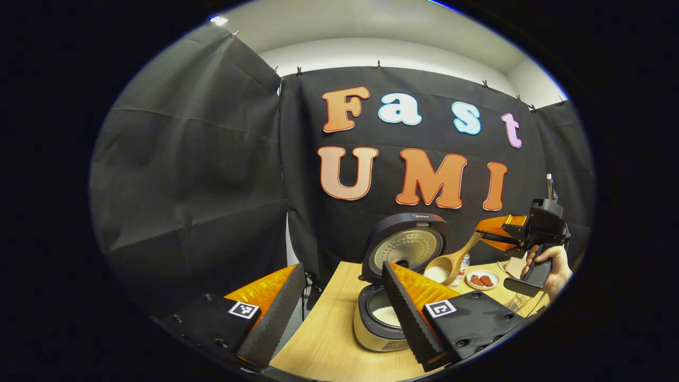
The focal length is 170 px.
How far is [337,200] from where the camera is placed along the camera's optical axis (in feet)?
2.977

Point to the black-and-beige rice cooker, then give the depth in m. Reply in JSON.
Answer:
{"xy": [383, 315], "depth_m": 0.350}

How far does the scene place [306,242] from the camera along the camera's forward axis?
102.1 cm

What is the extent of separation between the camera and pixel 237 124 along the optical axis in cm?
58.6

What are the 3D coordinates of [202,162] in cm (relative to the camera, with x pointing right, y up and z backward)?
(-46.9, 12.1, -43.6)

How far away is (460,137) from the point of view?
687 mm

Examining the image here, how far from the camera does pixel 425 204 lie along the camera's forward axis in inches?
30.19

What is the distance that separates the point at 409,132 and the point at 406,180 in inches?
11.14

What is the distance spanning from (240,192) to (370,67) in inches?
42.92

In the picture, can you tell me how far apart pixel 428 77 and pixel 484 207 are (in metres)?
0.919

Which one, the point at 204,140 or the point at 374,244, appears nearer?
the point at 374,244

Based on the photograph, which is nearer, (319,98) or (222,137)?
(222,137)

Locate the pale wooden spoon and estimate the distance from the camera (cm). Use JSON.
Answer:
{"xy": [450, 261], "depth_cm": 26.6}

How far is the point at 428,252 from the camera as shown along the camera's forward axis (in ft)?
1.225

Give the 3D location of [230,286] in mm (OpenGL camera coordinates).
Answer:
(-457, -447, -499)

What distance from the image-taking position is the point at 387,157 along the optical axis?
0.792 metres

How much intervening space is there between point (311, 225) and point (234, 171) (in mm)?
591

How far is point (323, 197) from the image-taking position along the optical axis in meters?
0.937

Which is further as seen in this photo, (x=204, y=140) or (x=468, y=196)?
(x=468, y=196)
